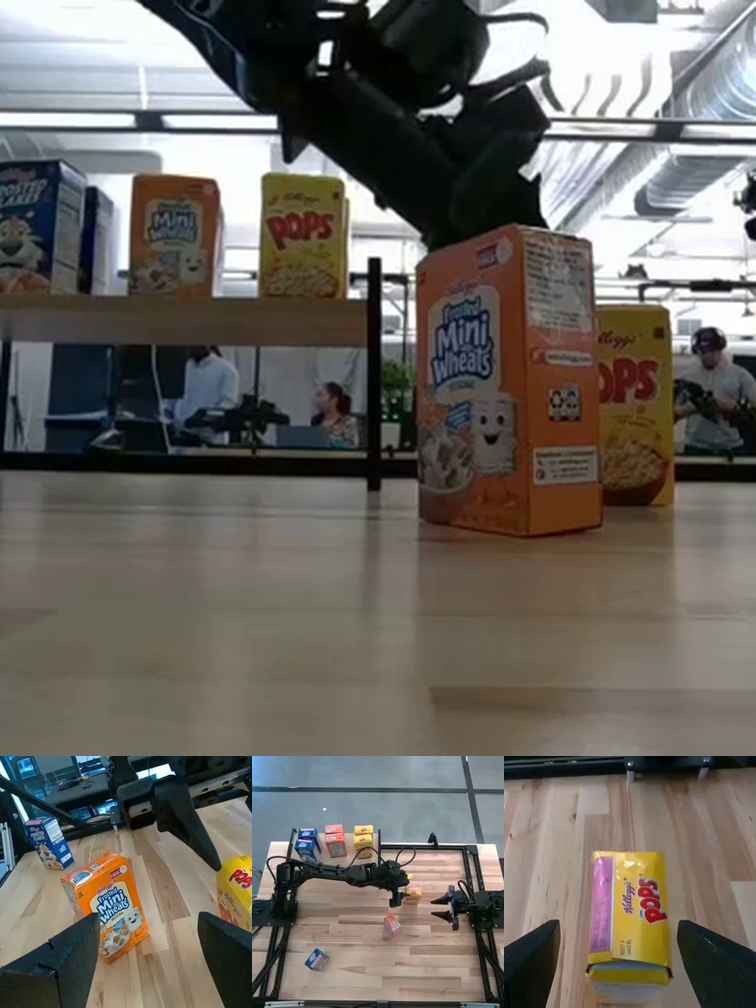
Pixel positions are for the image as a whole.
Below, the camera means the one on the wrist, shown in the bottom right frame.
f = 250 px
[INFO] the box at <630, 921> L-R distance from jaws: right 0.4 centimeters
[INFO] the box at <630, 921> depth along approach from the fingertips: 0.5 centimeters
